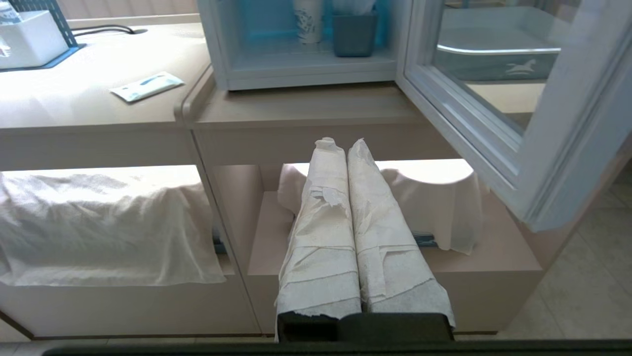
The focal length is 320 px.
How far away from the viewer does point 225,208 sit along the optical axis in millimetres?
745

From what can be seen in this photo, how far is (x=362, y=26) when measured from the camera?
0.578 meters

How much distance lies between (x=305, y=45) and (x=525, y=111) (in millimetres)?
468

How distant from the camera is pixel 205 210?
884 mm

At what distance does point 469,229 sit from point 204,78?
0.761 meters

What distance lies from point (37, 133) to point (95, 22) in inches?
28.86

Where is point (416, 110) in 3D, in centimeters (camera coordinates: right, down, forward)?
(17.7, -12.3, 57.0)

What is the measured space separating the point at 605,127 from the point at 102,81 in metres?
0.883

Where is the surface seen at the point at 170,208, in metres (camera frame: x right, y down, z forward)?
(-0.397, 0.081, 0.869)

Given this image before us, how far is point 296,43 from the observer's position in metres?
0.701

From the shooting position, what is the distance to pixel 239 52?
65.6 centimetres

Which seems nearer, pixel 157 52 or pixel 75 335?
pixel 157 52

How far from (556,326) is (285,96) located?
1.279 m

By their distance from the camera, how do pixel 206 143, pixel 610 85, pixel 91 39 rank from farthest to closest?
pixel 91 39 > pixel 206 143 > pixel 610 85

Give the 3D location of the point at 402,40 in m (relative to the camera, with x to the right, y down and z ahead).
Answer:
(0.147, -0.237, 0.547)

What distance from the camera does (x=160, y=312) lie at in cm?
102.8

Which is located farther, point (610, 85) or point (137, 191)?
point (137, 191)

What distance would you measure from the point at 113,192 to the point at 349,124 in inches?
28.81

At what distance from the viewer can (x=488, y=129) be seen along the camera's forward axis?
380 millimetres

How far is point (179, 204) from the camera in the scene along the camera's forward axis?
86.2 centimetres

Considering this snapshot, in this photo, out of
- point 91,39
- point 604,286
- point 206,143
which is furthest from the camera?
point 604,286

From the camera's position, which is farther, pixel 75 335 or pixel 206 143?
pixel 75 335

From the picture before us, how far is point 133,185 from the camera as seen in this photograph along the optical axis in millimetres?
914
